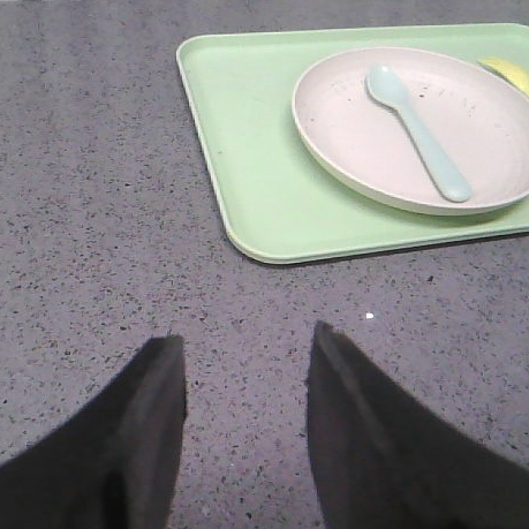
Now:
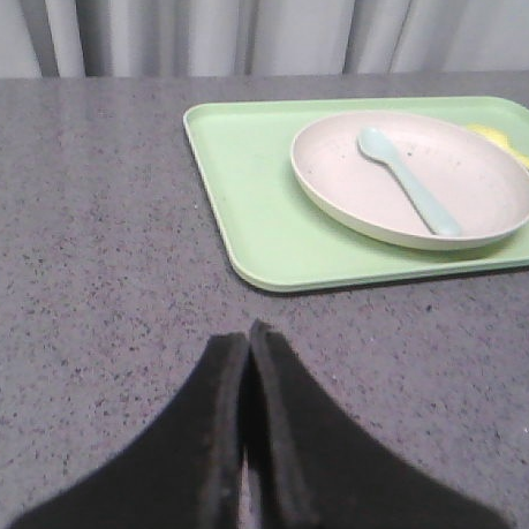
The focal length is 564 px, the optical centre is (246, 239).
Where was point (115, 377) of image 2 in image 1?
[106, 360]
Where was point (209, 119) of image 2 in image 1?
[204, 53]
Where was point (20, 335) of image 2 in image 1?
[7, 314]
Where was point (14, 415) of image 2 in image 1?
[4, 402]
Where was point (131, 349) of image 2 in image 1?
[122, 329]
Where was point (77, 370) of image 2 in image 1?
[67, 353]
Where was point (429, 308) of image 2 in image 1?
[430, 279]
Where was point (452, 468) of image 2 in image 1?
hidden
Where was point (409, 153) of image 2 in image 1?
[421, 95]
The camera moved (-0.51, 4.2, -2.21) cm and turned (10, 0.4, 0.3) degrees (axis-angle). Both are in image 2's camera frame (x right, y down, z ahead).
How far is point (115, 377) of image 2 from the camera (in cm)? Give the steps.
Same point in image 1: (106, 360)
Lens distortion: small
Corrected for the turn = (106, 360) rotated by (-10, -0.4, -0.3) degrees = (95, 469)
Parallax in y = 469 - 377 = 92 px
Pixels from centre = 469 - 239 = 230 px
Depth = (focal length * move down - pixels from centre * move ahead) / parallax = (564 * 4.2 - 230 * (-2.21)) / 92 = (2368.8 - (-508.3)) / 92 = 2877.1 / 92 = 31.3 cm
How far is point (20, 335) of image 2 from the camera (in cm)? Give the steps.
Same point in image 1: (7, 314)
Lens distortion: small
Corrected for the turn = (7, 314) rotated by (-10, -0.4, -0.3) degrees = (-7, 419)
Parallax in y = 419 - 335 = 84 px
Pixels from centre = 419 - 239 = 180 px
Depth = (focal length * move down - pixels from centre * move ahead) / parallax = (564 * 4.2 - 180 * (-2.21)) / 84 = (2368.8 - (-397.8)) / 84 = 2766.6 / 84 = 32.9 cm
